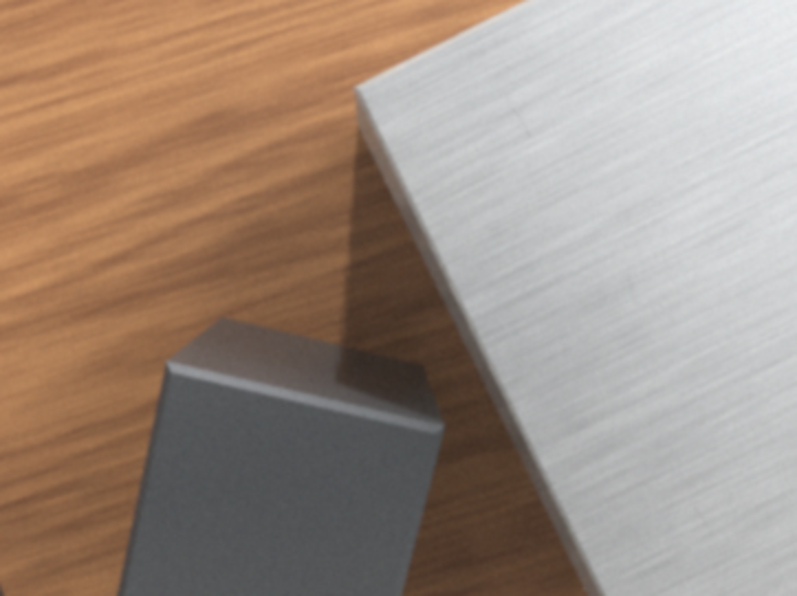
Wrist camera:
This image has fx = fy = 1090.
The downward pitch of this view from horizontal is 85 degrees.
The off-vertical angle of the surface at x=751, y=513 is 90 degrees.
